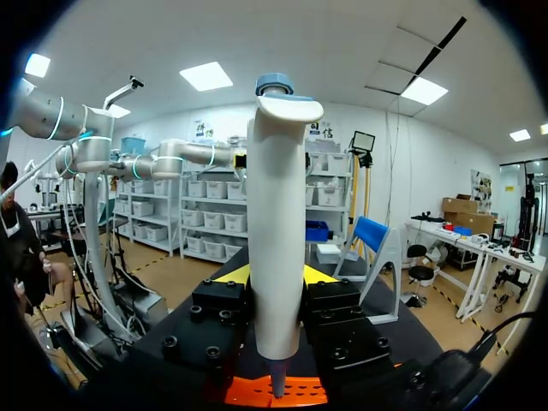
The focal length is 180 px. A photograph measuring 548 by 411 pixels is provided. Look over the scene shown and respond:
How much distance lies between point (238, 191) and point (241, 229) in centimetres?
49.2

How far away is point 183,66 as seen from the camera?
1579mm

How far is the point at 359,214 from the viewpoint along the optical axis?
2505 mm

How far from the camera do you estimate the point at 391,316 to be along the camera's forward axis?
34.6cm

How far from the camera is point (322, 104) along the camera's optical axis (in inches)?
102.34

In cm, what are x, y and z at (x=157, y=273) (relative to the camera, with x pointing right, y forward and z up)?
(-154.3, 179.6, -94.7)

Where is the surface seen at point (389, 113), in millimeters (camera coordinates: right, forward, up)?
(1937, 2442, 1497)

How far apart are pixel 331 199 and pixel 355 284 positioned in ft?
5.057

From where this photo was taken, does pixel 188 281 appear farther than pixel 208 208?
No

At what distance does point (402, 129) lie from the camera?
2.426 metres

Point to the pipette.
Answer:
(276,214)

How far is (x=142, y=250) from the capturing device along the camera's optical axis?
236.7 cm

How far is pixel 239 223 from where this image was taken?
228.0cm

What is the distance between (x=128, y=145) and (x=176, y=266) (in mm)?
2451

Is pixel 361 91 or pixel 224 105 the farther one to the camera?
pixel 224 105

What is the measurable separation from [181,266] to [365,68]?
3.504 meters

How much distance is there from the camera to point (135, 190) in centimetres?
258.0

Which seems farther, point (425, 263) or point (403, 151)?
point (403, 151)
